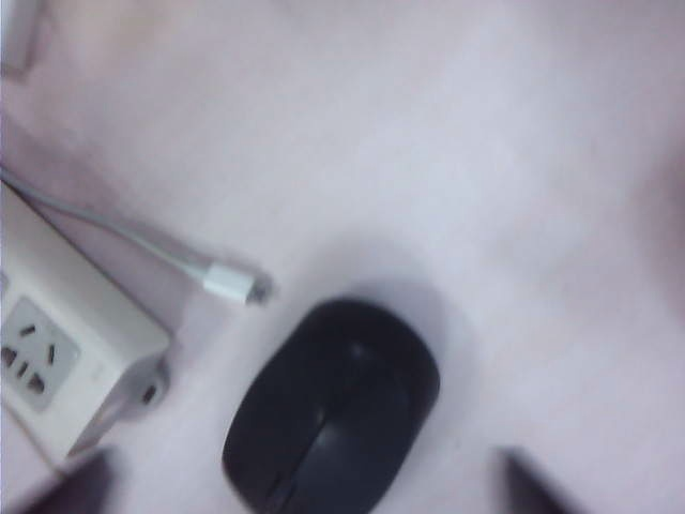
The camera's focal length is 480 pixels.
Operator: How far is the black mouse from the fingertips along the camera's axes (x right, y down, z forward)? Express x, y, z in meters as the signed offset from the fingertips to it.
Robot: 0.003, 0.014, 0.068
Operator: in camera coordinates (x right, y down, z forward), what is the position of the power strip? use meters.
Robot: -0.117, 0.042, 0.191
